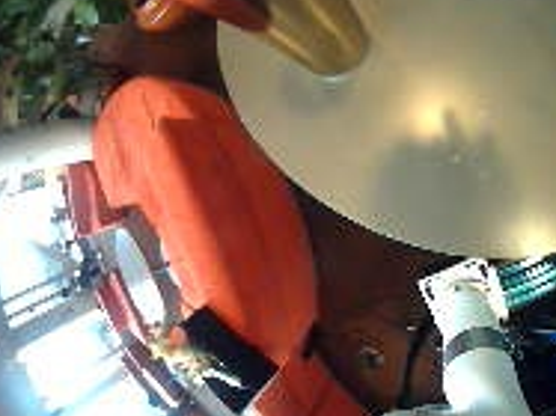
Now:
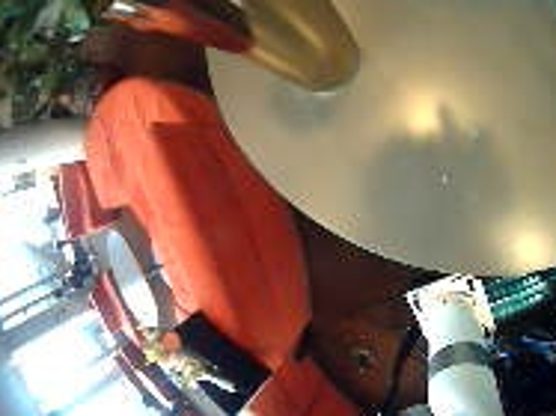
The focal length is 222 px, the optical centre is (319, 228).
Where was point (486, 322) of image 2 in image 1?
[499, 310]
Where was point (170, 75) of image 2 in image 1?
[179, 75]
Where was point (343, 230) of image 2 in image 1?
[351, 210]
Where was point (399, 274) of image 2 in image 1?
[405, 272]
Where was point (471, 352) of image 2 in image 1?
[488, 336]
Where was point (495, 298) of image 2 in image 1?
[507, 287]
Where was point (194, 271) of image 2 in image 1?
[202, 266]
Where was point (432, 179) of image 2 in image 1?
[443, 162]
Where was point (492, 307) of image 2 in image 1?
[505, 295]
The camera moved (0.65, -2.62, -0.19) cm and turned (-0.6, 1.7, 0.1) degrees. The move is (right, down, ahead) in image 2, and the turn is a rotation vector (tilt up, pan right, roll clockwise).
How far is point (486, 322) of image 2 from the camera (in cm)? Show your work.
Same point in image 1: (499, 310)
Lens distortion: too large to triangulate
Depth ≈ 33.7 cm
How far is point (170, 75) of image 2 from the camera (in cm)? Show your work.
Same point in image 1: (179, 75)
Lens distortion: too large to triangulate
Depth ≈ 131.0 cm
